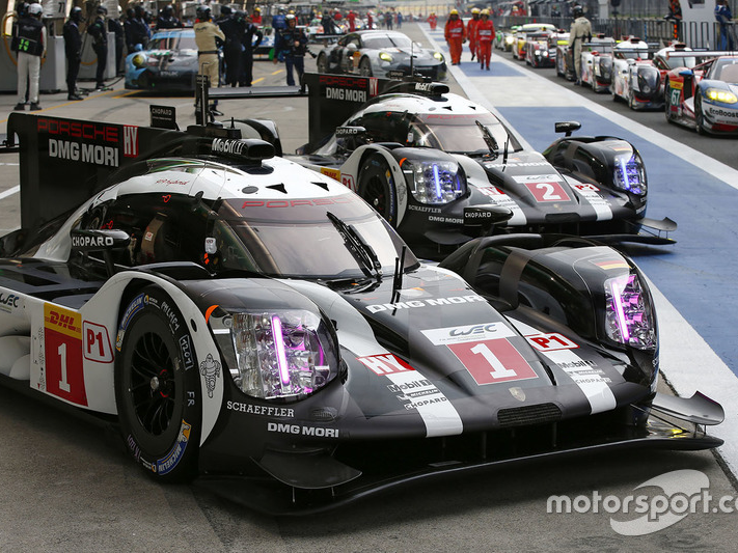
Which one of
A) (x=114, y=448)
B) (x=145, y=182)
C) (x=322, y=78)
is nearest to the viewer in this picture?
(x=114, y=448)

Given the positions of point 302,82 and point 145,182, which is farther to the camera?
point 302,82

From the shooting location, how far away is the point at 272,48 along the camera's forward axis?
4654cm

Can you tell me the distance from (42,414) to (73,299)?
1.97 feet

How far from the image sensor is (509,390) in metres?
4.99

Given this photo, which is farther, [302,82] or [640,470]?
[302,82]

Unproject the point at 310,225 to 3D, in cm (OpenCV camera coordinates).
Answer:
(-30, -26, 610)

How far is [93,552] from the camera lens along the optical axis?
4333mm

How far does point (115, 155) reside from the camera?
795 cm

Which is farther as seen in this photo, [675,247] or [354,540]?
[675,247]

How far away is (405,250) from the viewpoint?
643 centimetres

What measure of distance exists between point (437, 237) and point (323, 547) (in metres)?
5.74

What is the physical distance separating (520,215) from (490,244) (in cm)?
368

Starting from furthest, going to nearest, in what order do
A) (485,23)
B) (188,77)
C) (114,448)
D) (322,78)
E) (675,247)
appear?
1. (485,23)
2. (188,77)
3. (322,78)
4. (675,247)
5. (114,448)

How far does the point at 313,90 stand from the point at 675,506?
33.0ft

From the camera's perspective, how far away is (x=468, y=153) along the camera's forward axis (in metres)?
11.3

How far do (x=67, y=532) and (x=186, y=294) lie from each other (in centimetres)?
105

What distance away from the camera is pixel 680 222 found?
1228 cm

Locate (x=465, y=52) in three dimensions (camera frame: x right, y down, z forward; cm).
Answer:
(450, -1045, 5574)

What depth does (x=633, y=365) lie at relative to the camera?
5.45m

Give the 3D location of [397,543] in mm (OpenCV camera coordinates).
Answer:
(104, 988, 4433)

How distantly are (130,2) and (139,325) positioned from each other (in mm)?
40648

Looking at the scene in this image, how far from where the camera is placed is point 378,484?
4543 millimetres
